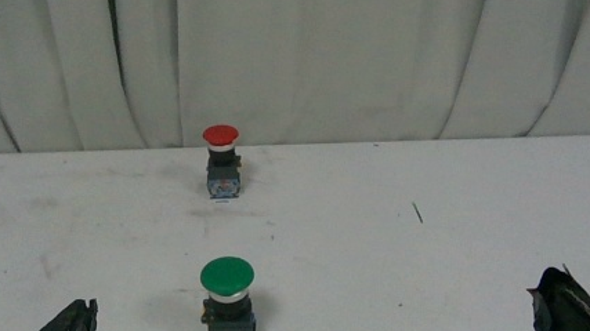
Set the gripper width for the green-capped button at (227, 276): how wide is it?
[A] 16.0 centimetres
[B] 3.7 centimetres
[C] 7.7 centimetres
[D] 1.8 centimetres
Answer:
[B]
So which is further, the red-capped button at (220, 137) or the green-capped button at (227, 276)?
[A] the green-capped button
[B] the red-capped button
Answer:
[B]
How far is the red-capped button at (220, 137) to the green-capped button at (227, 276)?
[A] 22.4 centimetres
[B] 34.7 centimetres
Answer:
[A]
